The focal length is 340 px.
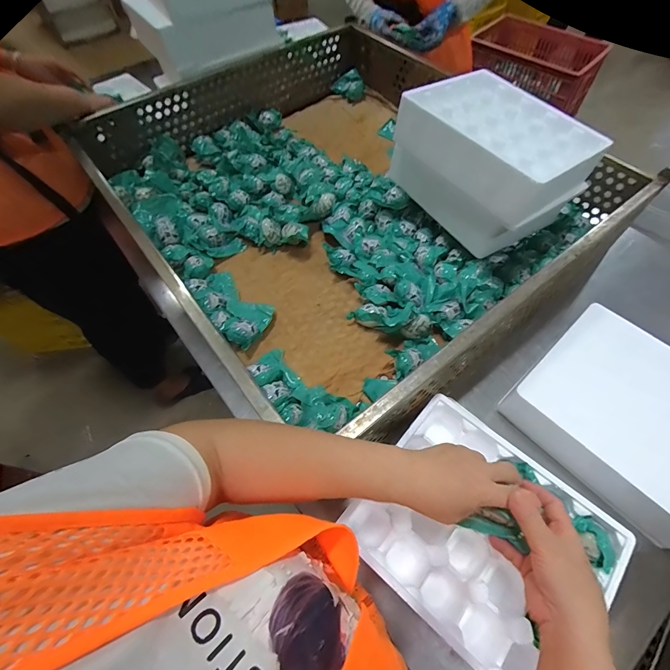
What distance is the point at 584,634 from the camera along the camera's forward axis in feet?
0.782

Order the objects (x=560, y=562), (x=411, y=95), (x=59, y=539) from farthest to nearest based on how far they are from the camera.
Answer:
1. (x=411, y=95)
2. (x=560, y=562)
3. (x=59, y=539)

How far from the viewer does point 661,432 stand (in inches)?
17.91

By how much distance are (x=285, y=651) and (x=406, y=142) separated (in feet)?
2.408

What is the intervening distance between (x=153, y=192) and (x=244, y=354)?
1.360ft

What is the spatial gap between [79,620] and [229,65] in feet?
3.354

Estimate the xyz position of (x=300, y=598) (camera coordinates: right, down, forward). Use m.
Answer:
(-0.022, 0.171, 0.218)

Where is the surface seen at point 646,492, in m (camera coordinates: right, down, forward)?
(0.407, 0.206, 0.419)

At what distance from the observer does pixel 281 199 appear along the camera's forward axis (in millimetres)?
789

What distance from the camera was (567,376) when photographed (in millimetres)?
501

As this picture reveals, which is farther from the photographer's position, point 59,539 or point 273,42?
point 273,42

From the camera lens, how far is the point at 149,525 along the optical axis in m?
0.226

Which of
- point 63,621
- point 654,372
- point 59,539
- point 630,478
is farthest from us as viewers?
point 654,372

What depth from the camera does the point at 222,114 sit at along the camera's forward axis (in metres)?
0.891

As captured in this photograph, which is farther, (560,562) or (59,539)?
(560,562)

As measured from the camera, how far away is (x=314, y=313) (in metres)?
0.673

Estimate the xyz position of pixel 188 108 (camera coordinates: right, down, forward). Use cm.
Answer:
(-33.1, -51.7, 83.7)

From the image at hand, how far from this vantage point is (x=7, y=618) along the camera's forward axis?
0.153 m

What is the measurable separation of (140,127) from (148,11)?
280 mm

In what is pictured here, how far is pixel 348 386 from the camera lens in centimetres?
59.0

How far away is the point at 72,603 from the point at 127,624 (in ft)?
0.090

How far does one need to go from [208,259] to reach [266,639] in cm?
64.7

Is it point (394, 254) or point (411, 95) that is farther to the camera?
point (394, 254)
